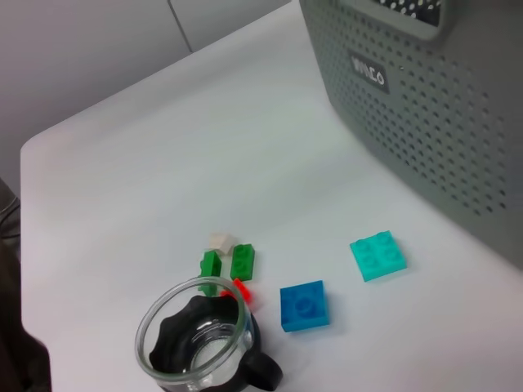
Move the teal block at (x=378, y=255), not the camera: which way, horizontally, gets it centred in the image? Left.
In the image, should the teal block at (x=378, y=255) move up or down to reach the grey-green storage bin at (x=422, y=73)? Up.
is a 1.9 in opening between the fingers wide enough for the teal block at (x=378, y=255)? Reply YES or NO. YES.
